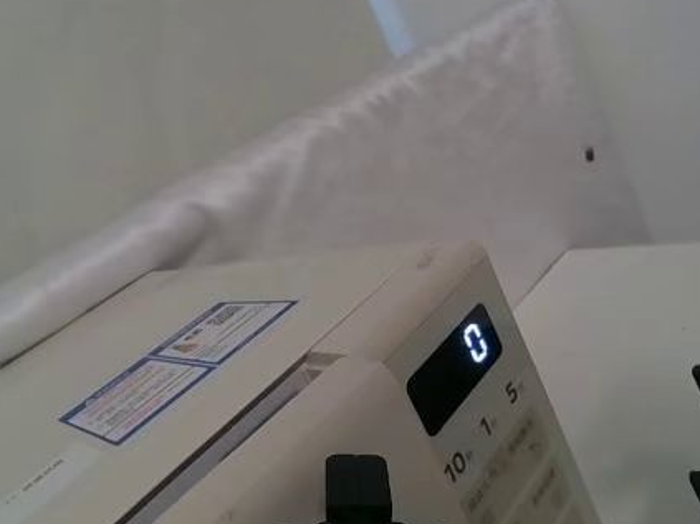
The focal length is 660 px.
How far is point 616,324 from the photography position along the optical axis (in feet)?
2.03

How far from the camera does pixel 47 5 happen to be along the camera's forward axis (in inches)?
21.57

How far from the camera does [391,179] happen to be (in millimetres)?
618

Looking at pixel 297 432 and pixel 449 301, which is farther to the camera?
pixel 449 301

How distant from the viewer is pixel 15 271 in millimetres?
518

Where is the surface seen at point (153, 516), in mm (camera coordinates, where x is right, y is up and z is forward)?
(-53, -68, 174)

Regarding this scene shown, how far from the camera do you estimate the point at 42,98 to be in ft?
1.78

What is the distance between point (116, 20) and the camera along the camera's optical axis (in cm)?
59.3

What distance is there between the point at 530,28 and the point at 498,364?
2.054ft

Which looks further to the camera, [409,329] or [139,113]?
[139,113]

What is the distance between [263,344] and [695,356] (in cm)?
42.4

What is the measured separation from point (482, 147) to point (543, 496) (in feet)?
1.63

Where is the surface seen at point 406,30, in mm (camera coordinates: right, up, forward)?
(77, 320, 900)

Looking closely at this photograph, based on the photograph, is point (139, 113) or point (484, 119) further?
point (484, 119)

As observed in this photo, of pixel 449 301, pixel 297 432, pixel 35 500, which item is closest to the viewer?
pixel 297 432

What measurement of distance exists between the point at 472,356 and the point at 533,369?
1.60 inches

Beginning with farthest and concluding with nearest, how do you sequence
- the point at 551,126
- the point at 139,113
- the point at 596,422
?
the point at 551,126 → the point at 139,113 → the point at 596,422

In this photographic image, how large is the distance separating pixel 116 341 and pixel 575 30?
0.69 meters

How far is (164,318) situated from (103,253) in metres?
0.14

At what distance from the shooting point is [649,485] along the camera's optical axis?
43.7 centimetres

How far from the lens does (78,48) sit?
0.57 m

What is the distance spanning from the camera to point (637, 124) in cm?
82.1

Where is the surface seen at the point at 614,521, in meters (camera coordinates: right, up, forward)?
(0.166, -0.163, 0.423)
